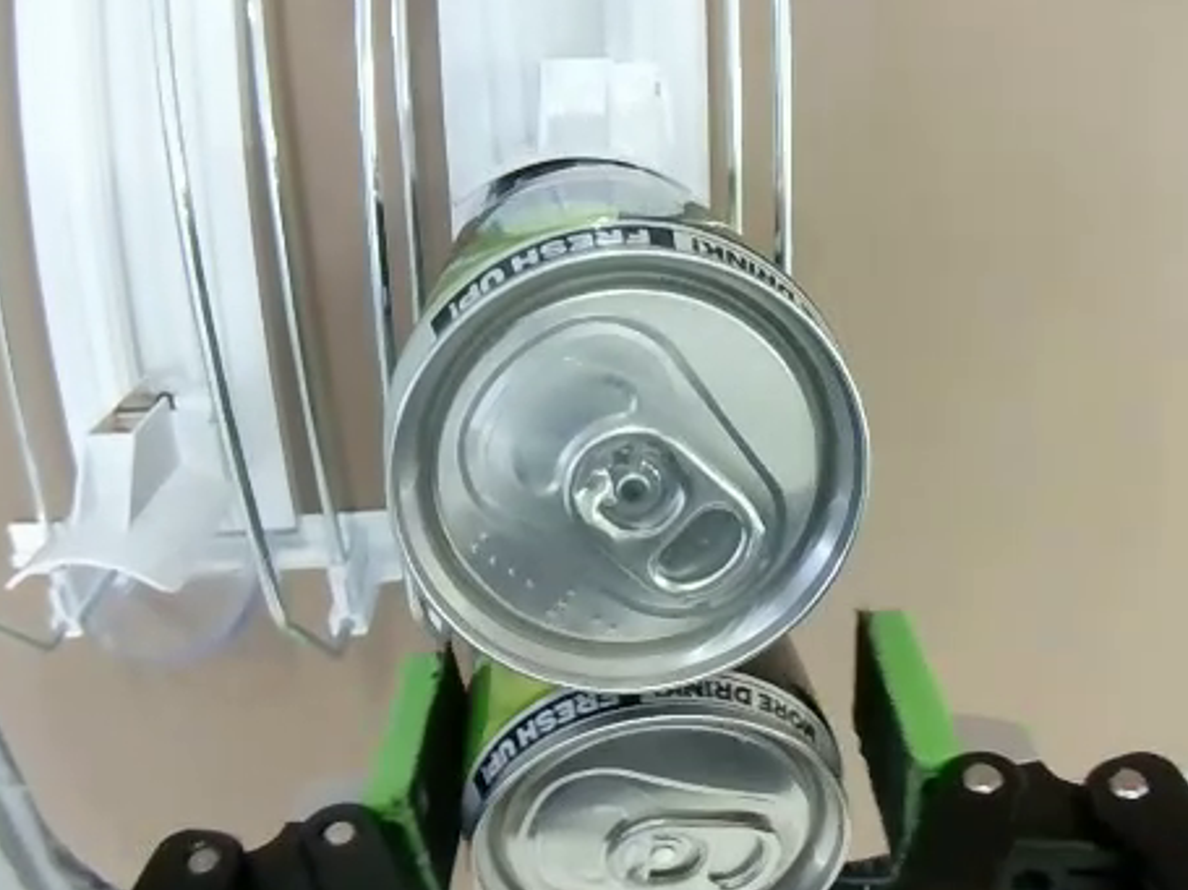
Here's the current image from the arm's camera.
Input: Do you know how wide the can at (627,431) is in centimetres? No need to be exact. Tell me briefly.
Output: About 6 cm, judging by the image.
